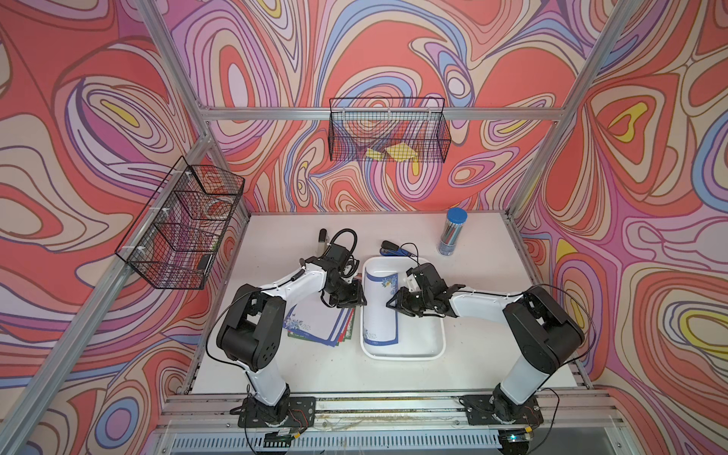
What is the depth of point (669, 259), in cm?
61.1
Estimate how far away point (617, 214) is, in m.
0.738
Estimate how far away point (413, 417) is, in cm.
74.4
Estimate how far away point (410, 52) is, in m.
0.811
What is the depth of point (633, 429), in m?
0.709
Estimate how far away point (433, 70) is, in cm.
84.6
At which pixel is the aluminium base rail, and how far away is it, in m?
(224, 424), 0.728 m
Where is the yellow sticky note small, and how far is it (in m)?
(377, 156), 0.850 m
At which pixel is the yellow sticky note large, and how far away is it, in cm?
(400, 152), 92.5 cm
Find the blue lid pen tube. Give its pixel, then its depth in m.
(457, 217), 0.949 m
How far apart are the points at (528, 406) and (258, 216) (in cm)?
118.3
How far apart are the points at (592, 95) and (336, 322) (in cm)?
104.8
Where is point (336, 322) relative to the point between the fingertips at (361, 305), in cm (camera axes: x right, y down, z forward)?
-8.2, 6.1, 1.5
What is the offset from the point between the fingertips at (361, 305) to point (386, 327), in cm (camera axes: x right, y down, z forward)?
7.8, 6.6, -1.6
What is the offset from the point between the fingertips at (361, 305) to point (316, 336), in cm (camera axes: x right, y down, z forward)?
-14.3, 9.5, -1.7
